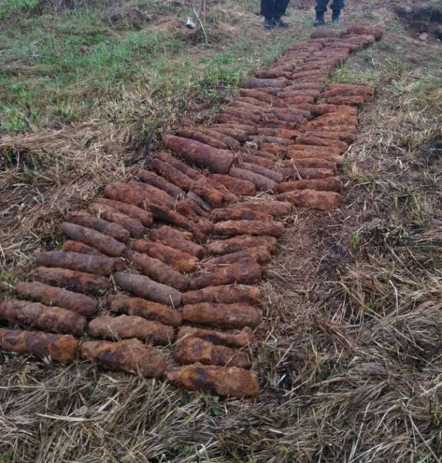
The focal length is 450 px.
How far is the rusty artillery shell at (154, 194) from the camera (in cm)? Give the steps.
Edge pixels: (128, 182), (175, 204)
Real span ≈ 39.9 cm
Span in the image = sqrt((175 - 128)^2 + (204 - 182)^2) = 52 px
Distance from the camera = focal length * real span / span in the image = 450 * 39.9 / 52 = 345.3 cm
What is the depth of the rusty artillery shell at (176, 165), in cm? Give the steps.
Edge pixels: (158, 153), (200, 177)
Real span ≈ 41.3 cm
Span in the image = sqrt((200 - 158)^2 + (177 - 153)^2) = 48 px
Distance from the camera = focal length * real span / span in the image = 450 * 41.3 / 48 = 387.2 cm
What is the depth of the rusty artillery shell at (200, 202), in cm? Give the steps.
Edge pixels: (187, 193), (211, 210)
Real span ≈ 22.6 cm
Span in the image = sqrt((211 - 187)^2 + (210 - 193)^2) = 29 px
Distance from the camera = focal length * real span / span in the image = 450 * 22.6 / 29 = 350.7 cm
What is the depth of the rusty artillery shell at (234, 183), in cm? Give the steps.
Edge pixels: (208, 177), (255, 191)
Real span ≈ 39.9 cm
Span in the image = sqrt((255 - 208)^2 + (191 - 177)^2) = 49 px
Distance from the camera = focal length * real span / span in the image = 450 * 39.9 / 49 = 366.4 cm
